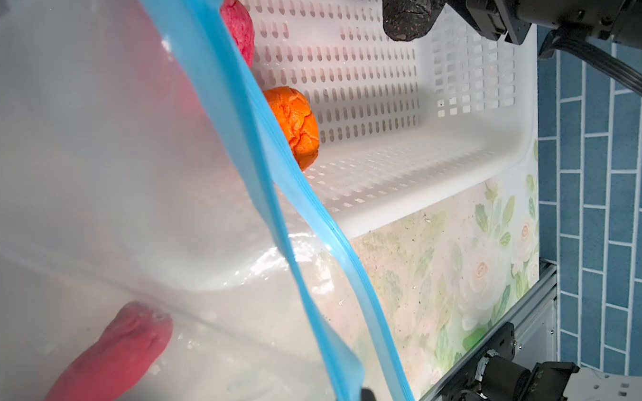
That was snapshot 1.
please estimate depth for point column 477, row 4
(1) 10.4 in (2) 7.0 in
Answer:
2
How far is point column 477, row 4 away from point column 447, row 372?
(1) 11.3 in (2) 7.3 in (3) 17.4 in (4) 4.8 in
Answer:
3
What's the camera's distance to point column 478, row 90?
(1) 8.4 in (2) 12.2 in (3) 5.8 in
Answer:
2
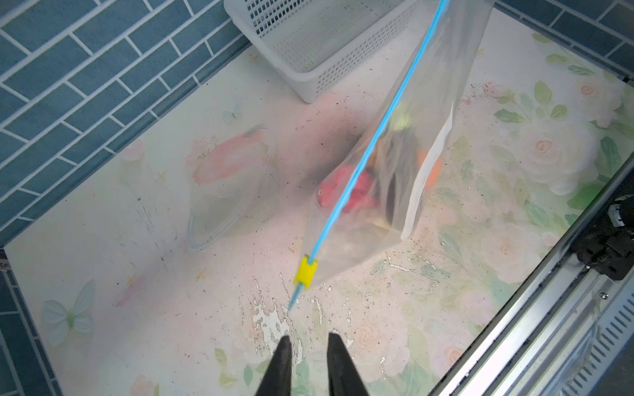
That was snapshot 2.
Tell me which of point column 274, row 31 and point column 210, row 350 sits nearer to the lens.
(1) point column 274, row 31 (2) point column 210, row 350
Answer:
2
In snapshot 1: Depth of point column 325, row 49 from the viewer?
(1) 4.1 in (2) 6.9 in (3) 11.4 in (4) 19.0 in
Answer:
3
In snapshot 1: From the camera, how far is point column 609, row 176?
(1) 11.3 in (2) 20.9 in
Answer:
2
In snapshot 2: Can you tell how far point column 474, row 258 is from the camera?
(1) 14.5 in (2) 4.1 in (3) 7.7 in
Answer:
1
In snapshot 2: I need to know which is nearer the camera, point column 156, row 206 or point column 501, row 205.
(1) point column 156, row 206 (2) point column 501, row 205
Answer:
2
